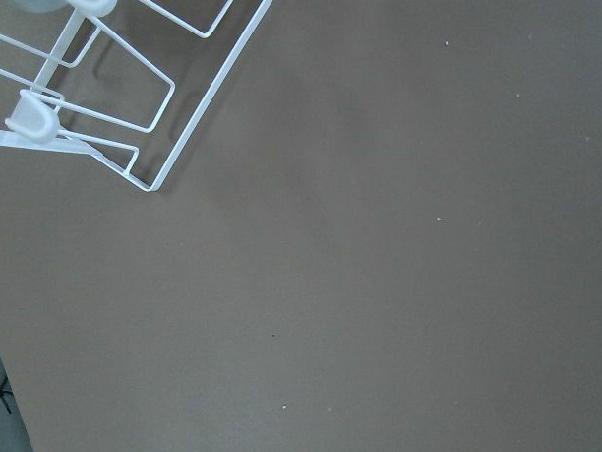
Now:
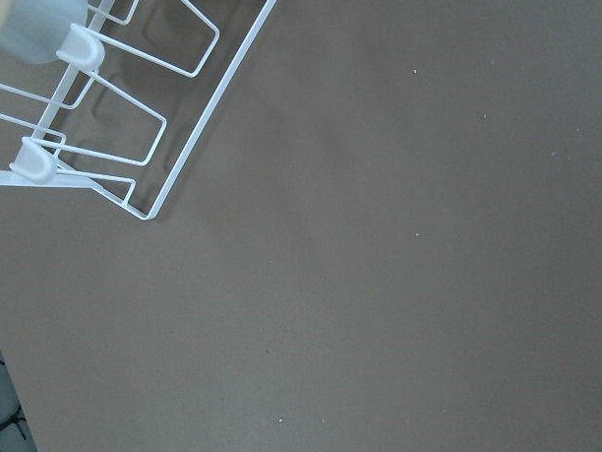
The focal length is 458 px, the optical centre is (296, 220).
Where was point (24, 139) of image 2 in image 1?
[22, 92]
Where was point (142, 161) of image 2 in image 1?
[146, 128]
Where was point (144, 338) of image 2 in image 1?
[142, 316]
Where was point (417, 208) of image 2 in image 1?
[440, 190]
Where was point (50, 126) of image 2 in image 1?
[48, 85]
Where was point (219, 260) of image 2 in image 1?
[226, 237]
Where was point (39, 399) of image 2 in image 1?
[29, 376]
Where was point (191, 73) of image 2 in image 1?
[204, 33]
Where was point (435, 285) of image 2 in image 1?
[454, 272]
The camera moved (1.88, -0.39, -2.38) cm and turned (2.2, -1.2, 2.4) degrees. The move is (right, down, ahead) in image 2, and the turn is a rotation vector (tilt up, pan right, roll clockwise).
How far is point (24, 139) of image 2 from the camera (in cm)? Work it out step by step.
In image 1: (22, 92)
Lens distortion: small
With the camera's turn undone = (22, 92) rotated by (-2.2, 1.2, -2.4) degrees = (33, 123)
Disparity in y = 123 - 139 = -16 px
Pixels from centre = 123 - 220 = -97 px
Depth = (focal length * move down - pixels from centre * move ahead) / disparity = (458 * (-0.39) - (-97) * (-2.38)) / (-16) = (-178.62 - 230.86) / (-16) = -409.48 / (-16) = 25.6 cm
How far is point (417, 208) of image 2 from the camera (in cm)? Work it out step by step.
In image 1: (440, 190)
Lens distortion: small
With the camera's turn undone = (440, 190) rotated by (-2.2, 1.2, -2.4) degrees = (449, 201)
Disparity in x = 449 - 417 = 32 px
Pixels from centre = 449 - 296 = 153 px
Depth = (focal length * move right - pixels from centre * move ahead) / disparity = (458 * 1.88 - 153 * (-2.38)) / 32 = (861.04 - (-364.14)) / 32 = 1225.18 / 32 = 38.3 cm
